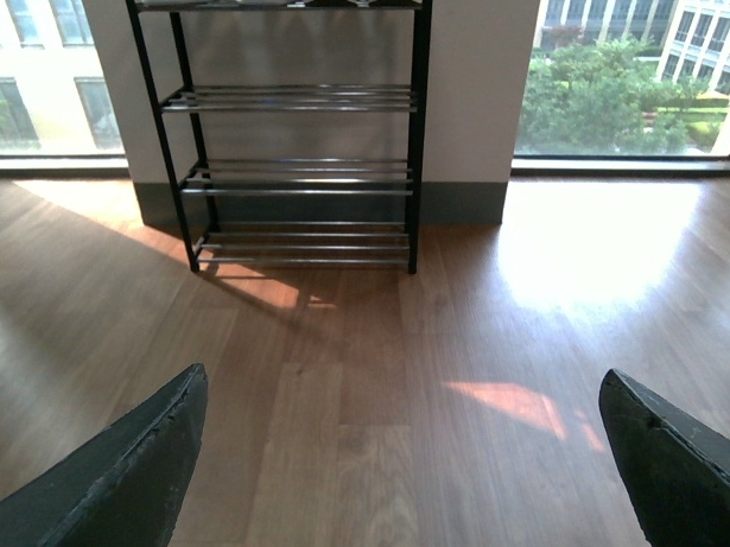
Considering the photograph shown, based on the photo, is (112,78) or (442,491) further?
(112,78)

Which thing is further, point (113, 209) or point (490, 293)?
point (113, 209)

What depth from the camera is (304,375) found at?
78.9 cm

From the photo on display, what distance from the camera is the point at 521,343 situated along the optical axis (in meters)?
0.849

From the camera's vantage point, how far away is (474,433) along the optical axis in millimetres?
689

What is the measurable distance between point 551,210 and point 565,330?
0.549 metres

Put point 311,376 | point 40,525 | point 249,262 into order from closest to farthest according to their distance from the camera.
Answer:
1. point 40,525
2. point 311,376
3. point 249,262

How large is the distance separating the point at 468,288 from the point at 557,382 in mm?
291

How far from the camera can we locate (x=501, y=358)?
2.681ft

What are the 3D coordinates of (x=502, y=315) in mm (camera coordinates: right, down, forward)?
(269, 81, 923)

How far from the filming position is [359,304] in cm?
95.8

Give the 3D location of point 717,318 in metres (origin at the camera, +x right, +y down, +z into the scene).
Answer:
(0.685, 0.088, 0.906)

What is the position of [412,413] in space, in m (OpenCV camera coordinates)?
(0.073, 0.214, 0.721)

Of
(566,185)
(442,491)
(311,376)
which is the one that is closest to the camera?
(442,491)

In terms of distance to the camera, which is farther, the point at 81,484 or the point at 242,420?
the point at 242,420

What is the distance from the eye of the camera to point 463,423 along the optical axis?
0.706 metres

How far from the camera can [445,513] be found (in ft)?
1.939

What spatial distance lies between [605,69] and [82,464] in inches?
65.92

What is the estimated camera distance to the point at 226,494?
24.34 inches

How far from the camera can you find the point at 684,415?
8.1 cm

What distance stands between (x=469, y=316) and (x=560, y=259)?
13.29 inches

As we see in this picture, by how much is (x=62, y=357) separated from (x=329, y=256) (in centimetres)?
56.7

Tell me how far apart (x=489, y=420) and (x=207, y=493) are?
412 millimetres
